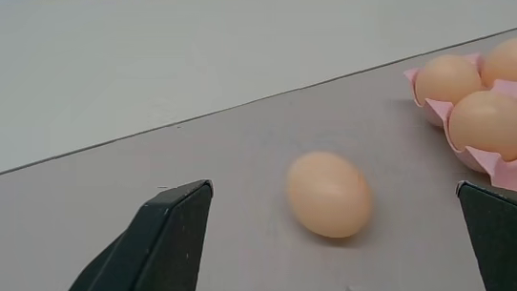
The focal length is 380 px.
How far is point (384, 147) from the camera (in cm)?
23.9
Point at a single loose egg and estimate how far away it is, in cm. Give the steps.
Position in the image: (329, 193)
Endpoints: (286, 194), (371, 194)
Size in pixels = 371 - 286 = 85 px
True size ~ 4.2 cm
Distance from the camera = focal length * true size / size in pixels = 380 * 4.2 / 85 = 18.8 cm
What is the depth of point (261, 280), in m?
0.174
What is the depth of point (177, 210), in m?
0.078
